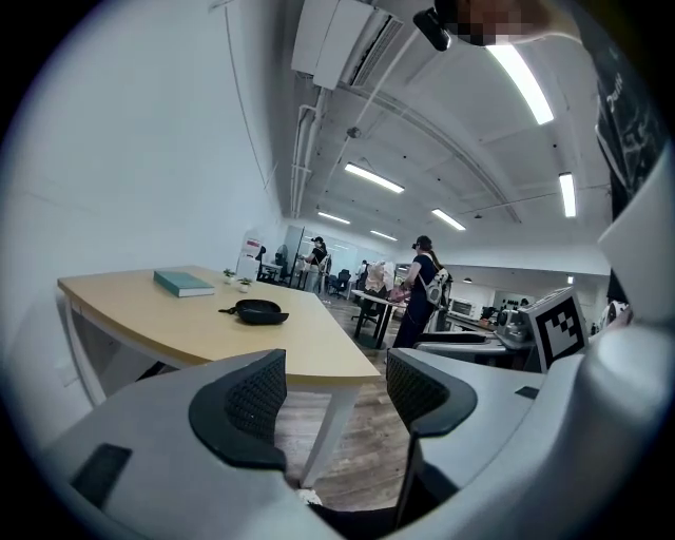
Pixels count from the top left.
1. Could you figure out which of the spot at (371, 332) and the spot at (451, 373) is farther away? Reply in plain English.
The spot at (371, 332), by depth.
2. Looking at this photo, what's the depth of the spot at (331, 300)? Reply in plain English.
5.13 metres, roughly.
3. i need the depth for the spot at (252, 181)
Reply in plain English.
The depth is 1.96 metres.
